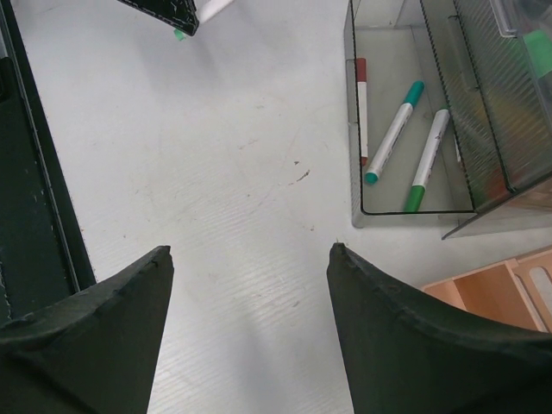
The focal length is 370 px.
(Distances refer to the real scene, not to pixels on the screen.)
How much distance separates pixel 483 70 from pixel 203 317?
12.00 inches

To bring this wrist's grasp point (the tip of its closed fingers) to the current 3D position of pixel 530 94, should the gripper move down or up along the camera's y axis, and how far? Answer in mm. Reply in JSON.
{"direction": "up", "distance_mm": 88}

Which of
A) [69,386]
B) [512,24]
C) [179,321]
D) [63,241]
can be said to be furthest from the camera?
[63,241]

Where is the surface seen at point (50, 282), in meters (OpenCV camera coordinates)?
(-0.225, 0.075, 0.355)

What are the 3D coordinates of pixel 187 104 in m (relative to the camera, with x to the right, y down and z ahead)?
(-0.100, -0.115, 0.415)

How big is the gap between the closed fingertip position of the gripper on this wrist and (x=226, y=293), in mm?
212

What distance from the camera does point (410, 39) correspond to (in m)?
0.434

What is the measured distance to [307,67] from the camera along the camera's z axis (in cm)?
42.5

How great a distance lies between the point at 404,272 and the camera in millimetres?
352

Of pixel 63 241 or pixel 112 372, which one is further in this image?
pixel 63 241

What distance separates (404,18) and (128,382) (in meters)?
0.476

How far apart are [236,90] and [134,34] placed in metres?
0.157

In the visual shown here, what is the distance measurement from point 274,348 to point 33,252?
26.3 cm

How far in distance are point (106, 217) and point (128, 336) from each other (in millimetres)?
313

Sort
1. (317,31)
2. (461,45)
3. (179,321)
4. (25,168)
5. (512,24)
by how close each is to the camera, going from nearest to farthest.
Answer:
(512,24)
(461,45)
(179,321)
(25,168)
(317,31)

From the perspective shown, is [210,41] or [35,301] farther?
[210,41]

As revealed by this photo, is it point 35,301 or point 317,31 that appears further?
point 317,31

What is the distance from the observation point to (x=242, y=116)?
408 millimetres

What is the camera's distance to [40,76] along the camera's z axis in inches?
17.14

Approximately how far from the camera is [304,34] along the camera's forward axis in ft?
1.445

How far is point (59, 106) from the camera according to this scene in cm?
42.1

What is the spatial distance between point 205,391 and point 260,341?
0.210ft

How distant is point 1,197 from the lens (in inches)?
15.25

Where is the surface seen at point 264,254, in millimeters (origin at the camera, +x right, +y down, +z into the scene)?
(-12, 46, 360)

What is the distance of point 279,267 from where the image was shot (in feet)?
1.166

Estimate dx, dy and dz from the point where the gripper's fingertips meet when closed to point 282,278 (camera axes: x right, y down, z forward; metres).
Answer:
(0.016, 0.048, 0.203)

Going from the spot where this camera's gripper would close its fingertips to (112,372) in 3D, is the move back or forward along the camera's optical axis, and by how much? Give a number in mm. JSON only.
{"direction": "back", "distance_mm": 65}
